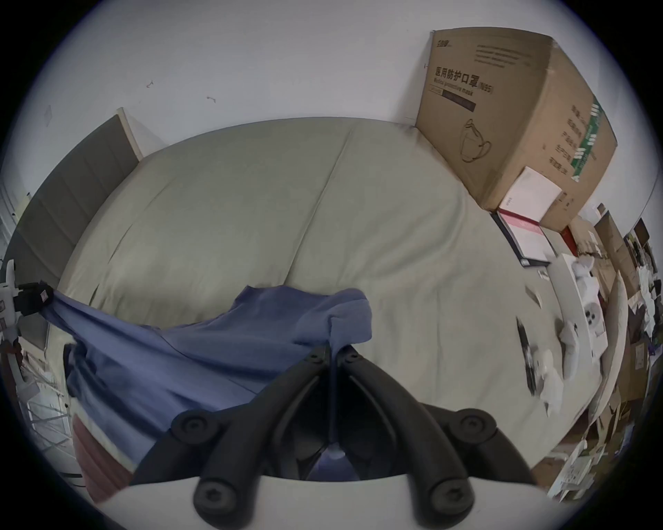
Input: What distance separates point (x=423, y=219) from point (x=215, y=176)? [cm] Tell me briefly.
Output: A string stretched from point (x=423, y=219) to point (x=215, y=176) would measure 50.5 cm.
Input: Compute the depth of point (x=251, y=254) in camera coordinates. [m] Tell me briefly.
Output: The camera sees point (x=251, y=254) at a depth of 0.288 m.
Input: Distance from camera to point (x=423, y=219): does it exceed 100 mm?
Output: Yes.
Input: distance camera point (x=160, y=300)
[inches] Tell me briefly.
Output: The z-distance from the camera to point (x=160, y=300) is 9.3 in.
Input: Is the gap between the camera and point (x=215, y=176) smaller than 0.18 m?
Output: No.
